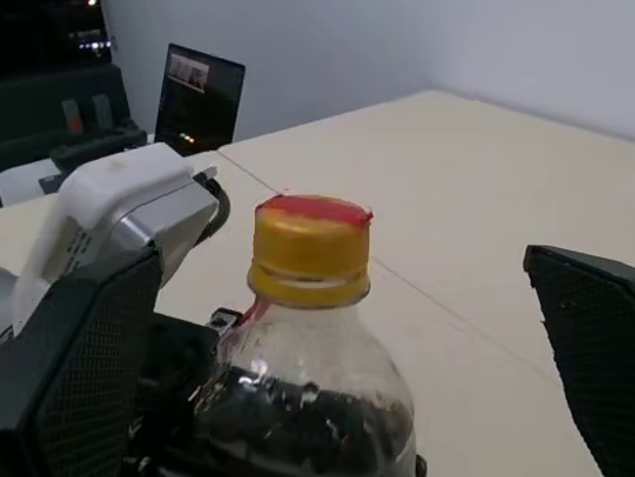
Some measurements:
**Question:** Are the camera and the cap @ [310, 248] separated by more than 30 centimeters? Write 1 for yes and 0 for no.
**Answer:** 0

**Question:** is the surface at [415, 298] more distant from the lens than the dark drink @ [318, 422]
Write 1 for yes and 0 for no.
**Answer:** 1

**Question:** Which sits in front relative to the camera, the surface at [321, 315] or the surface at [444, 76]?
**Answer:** the surface at [321, 315]

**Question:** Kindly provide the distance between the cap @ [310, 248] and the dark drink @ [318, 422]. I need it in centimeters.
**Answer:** about 4.4 centimeters

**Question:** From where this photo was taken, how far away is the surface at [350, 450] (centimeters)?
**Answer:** about 13.3 centimeters

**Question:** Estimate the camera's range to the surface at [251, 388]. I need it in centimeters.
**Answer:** about 13.4 centimeters

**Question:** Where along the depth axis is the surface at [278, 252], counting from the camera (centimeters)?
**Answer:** about 12.2 centimeters

